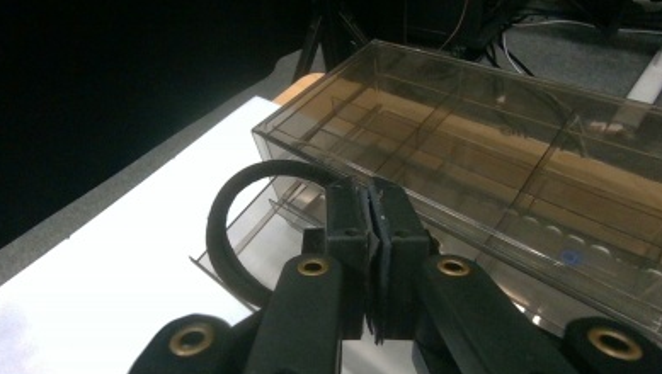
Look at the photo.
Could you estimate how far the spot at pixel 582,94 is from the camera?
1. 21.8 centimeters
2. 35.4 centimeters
1. 21.8 centimeters
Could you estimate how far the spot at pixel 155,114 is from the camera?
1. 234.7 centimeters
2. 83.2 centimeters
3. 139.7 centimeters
3. 139.7 centimeters
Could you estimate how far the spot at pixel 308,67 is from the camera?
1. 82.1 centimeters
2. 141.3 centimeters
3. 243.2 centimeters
2. 141.3 centimeters
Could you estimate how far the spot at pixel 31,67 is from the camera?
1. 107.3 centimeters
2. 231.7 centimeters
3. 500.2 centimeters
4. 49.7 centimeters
1. 107.3 centimeters
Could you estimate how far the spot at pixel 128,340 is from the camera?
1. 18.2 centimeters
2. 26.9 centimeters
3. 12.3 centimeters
2. 26.9 centimeters
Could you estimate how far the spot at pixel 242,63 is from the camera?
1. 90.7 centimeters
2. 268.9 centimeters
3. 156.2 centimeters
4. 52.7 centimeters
3. 156.2 centimeters
